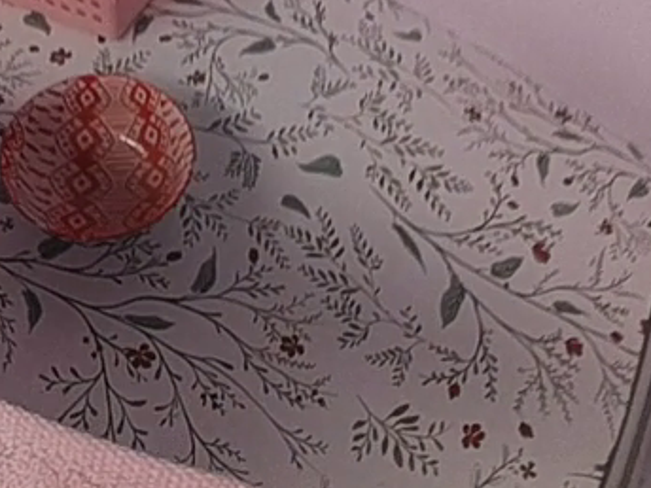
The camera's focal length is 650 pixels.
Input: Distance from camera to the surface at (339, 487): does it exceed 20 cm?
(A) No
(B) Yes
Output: (B)
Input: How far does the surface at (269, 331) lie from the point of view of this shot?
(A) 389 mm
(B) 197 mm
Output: (A)
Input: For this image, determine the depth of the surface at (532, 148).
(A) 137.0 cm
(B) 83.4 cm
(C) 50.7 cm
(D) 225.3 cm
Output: (C)
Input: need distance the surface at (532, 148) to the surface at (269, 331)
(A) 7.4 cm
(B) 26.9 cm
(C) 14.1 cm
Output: (B)
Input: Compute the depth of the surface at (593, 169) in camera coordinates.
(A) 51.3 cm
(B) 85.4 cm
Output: (A)
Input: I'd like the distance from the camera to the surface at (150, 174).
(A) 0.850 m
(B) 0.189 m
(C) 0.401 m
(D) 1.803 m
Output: (C)
